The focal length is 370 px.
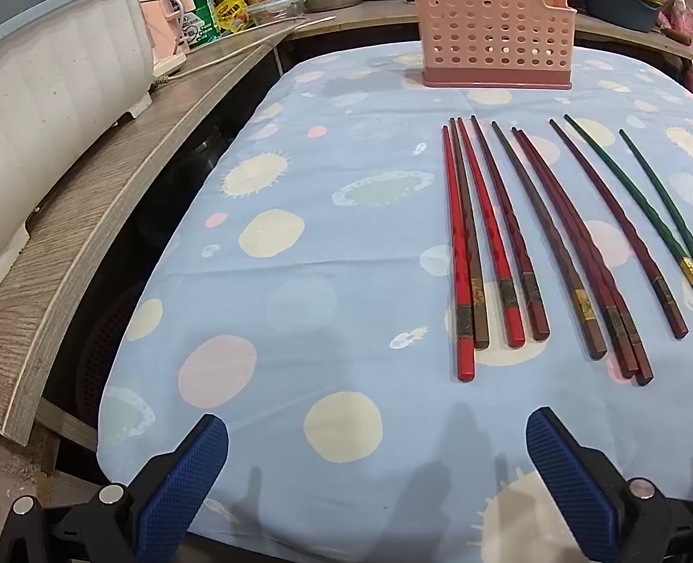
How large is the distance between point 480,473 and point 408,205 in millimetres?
175

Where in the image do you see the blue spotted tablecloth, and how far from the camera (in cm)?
(284, 300), 21.4 cm

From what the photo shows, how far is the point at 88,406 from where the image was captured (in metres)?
0.43

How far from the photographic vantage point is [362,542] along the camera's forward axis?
0.12m

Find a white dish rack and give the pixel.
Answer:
(7, 114)

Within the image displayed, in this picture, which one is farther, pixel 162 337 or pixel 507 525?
pixel 162 337

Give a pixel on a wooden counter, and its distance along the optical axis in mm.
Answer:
(92, 240), 197 mm

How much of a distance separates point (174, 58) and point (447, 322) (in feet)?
1.98

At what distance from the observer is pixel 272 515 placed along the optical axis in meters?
0.14

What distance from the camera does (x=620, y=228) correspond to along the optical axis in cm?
19.6

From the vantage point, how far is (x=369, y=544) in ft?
0.40

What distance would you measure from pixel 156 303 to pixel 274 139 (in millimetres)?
207

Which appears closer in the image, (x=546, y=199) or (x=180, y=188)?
(x=546, y=199)

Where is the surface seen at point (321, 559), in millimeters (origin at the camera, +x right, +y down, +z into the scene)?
(-13, 120, 128)

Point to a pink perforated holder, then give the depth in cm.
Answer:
[493, 38], 31.9 cm

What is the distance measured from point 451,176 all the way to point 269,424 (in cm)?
20.5

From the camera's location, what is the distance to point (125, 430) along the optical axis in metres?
0.18

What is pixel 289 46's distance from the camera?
69.7 centimetres

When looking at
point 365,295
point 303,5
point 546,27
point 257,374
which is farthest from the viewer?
point 303,5

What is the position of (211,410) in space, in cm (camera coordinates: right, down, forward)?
(-7.1, 6.6, 17.5)

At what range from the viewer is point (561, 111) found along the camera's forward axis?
11.97 inches
